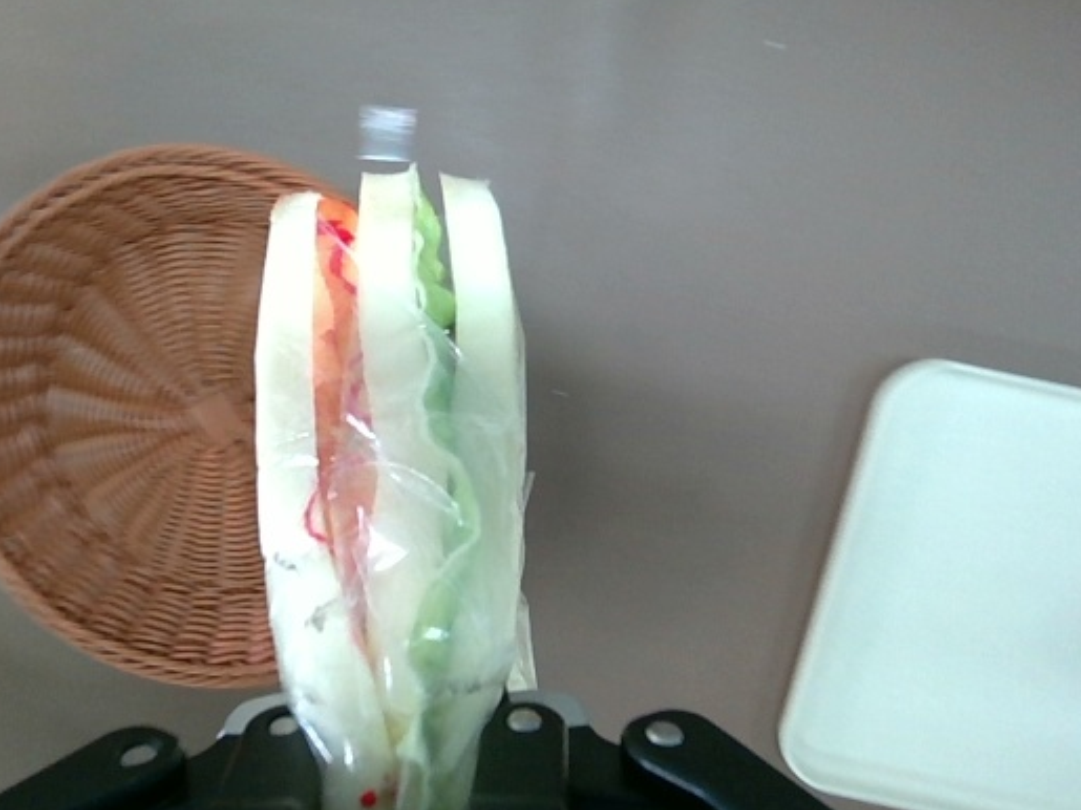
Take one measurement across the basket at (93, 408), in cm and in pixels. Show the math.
Actual size: about 27.7 cm
Edge pixels: (89, 651), (152, 147)
Size in the image = sqrt((152 - 89)^2 + (651 - 147)^2) = 508 px
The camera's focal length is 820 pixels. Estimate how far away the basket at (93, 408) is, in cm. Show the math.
Distance from the camera = focal length * actual size / size in the image = 820 * 27.7 / 508 = 44.7 cm
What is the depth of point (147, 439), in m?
0.477
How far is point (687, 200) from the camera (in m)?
0.453
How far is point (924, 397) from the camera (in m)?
0.456
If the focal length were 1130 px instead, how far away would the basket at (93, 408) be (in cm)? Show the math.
Distance from the camera = focal length * actual size / size in the image = 1130 * 27.7 / 508 = 61.6 cm
